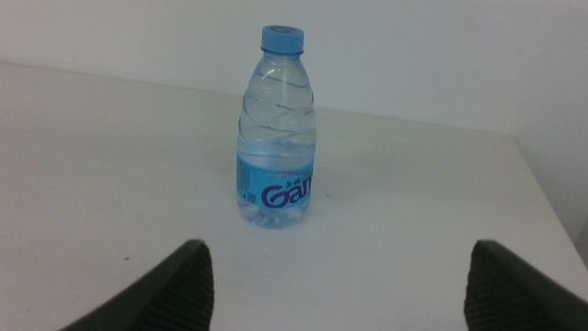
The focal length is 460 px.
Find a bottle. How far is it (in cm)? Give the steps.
Location: (278, 130)
Opposite edges: (238, 124), (315, 129)
Size in the image = √((315 - 238)² + (129 - 124)²) = 77 px
True size ≈ 6.4 cm
Distance = focal length · true size / size in the image = 460 · 6.4 / 77 = 38.2 cm
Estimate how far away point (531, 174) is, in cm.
57.5
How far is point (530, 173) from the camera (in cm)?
57.7
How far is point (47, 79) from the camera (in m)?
0.637
